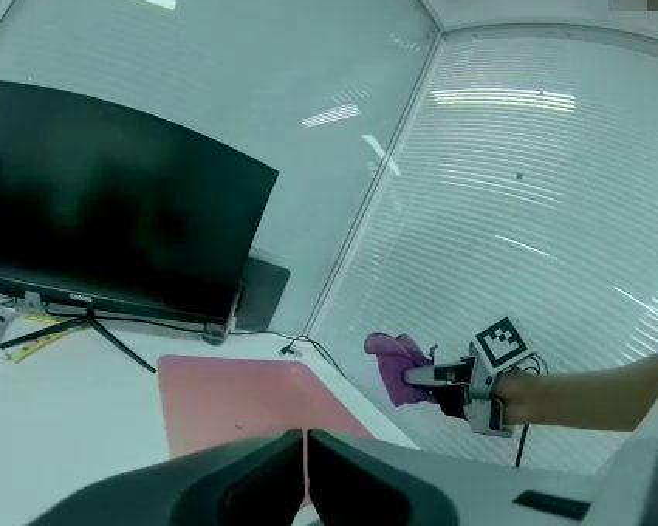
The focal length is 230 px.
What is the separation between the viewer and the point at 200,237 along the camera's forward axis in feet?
1.410

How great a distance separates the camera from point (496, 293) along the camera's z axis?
0.564 meters

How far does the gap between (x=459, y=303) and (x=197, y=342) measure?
0.740m

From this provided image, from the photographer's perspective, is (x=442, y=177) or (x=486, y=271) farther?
(x=442, y=177)

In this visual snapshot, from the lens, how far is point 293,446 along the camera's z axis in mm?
76

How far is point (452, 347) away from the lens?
1.946 ft

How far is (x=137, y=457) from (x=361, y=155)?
1035 millimetres

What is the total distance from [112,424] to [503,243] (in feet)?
3.084

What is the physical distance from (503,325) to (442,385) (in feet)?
0.404

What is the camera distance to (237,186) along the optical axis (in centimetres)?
45.4

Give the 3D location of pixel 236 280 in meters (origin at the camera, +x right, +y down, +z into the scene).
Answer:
(-0.205, 0.035, 0.495)

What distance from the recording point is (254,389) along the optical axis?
1.516 ft

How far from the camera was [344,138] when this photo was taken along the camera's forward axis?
32.08 inches

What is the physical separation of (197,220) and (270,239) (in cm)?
33.3

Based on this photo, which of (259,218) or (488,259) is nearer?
(259,218)

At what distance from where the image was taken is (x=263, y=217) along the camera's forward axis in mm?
715

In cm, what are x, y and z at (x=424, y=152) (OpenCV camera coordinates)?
(36.3, -42.9, 86.3)

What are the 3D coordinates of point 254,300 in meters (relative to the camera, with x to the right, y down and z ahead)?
(-0.235, 0.115, 0.707)

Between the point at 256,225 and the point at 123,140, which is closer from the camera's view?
the point at 123,140

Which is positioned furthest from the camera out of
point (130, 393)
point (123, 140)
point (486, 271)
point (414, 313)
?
point (414, 313)

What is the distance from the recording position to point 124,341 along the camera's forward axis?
397 mm

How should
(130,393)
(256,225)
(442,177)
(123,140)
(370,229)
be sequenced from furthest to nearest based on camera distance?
1. (370,229)
2. (442,177)
3. (256,225)
4. (123,140)
5. (130,393)

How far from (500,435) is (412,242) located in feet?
2.104
